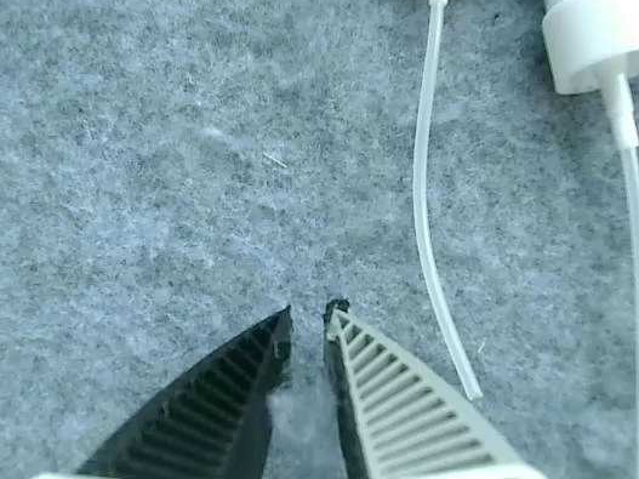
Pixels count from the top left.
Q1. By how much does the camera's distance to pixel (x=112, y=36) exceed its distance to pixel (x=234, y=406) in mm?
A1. Around 43 millimeters

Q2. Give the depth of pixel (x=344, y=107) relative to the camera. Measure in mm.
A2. Around 137 millimeters

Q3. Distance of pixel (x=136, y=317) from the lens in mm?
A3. Around 138 millimeters

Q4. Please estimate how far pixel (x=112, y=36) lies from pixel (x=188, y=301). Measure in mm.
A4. Around 72 millimeters

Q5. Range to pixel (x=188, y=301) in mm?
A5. Around 137 millimeters

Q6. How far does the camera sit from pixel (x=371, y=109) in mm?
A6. Around 136 millimeters

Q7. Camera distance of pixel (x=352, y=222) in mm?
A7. Around 135 millimeters

